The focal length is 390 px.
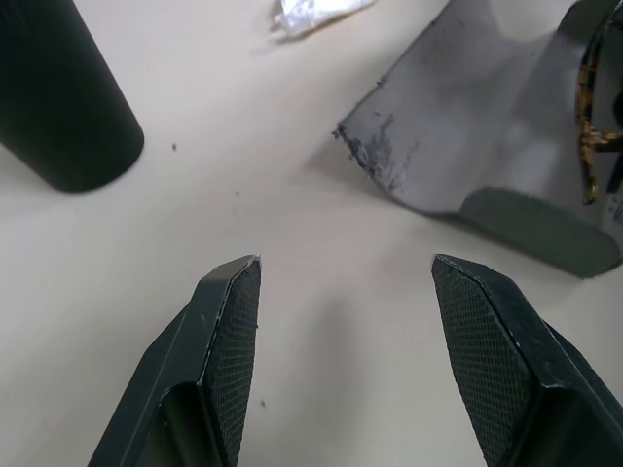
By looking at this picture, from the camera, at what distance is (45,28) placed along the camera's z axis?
151mm

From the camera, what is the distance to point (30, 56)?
0.151m

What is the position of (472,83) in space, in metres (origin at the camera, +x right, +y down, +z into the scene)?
(0.087, -0.083, 0.208)

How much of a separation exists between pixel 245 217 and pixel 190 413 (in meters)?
0.126

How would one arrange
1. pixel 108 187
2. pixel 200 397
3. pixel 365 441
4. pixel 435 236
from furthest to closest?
pixel 108 187
pixel 435 236
pixel 365 441
pixel 200 397

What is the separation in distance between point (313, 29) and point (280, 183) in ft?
0.474

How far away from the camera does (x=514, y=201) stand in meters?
0.132

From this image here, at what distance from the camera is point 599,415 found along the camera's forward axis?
0.055m

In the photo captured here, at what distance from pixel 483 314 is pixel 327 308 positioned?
0.080 metres

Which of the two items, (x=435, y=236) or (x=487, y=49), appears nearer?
(x=435, y=236)

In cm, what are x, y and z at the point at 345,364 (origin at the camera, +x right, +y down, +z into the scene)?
(1.1, 4.5, 13.4)

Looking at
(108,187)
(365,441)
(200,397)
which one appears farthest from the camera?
(108,187)

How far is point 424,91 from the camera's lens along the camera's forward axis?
0.630 ft

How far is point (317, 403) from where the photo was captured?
12.6 centimetres

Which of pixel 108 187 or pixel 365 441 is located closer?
pixel 365 441

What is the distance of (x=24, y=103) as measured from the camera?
16.2 centimetres

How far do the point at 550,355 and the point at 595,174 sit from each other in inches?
4.11

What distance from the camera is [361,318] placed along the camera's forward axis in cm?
14.3

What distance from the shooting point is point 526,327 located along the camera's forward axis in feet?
0.218

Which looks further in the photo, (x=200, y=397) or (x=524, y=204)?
(x=524, y=204)

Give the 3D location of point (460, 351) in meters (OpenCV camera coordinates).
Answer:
(0.034, 0.026, 0.087)

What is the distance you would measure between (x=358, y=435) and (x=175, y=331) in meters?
0.077

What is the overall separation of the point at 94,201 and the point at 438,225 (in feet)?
0.582
